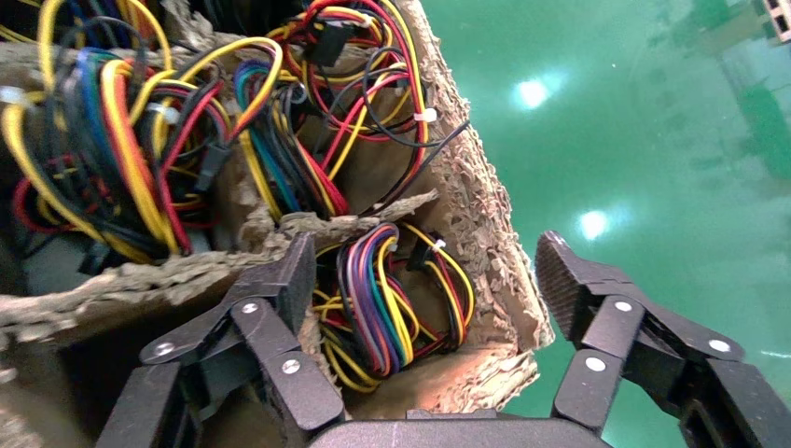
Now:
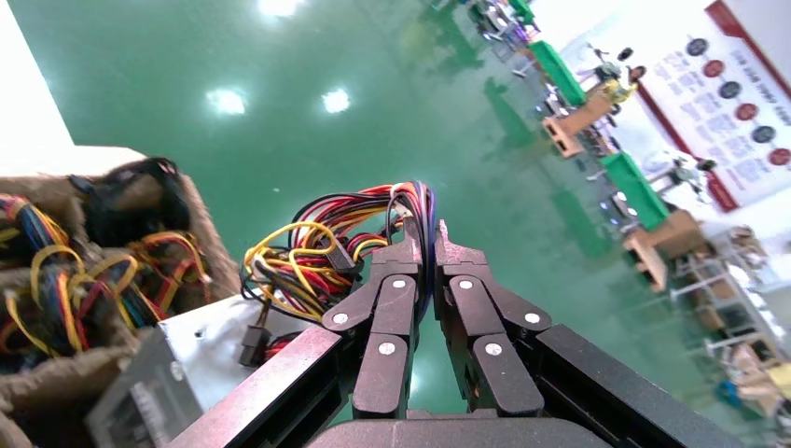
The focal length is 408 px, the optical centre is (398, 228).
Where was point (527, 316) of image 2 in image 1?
on the gripper
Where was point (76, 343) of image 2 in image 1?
[159, 229]
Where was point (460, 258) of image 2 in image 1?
moved
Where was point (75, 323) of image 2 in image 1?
[151, 182]
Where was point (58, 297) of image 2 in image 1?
[109, 117]
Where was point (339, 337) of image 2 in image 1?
on the gripper
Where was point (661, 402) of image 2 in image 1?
on the gripper
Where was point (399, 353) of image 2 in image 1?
on the gripper
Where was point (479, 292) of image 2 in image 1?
on the gripper
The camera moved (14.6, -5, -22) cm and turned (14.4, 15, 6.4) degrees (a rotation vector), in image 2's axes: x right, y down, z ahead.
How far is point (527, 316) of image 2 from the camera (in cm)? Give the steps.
Same point in image 1: it moves with the camera, so can't triangulate
Depth ≈ 10.1 cm
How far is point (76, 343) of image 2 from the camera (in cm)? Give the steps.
Same point in image 1: (159, 229)
Lens distortion: small
With the camera's turn undone = (159, 229) rotated by (-14.4, -15, -6.4) degrees = (-24, 389)
Disparity in x = -24 − 76 = -100 px
Pixels from centre = -24 − 398 = -422 px
Depth = (focal length × move right − pixels from centre × move ahead) / disparity = (408 × 14.6 − (-422) × (-22)) / (-100) = (5956.8 − 9284) / (-100) = -3327.2 / (-100) = 33.3 cm
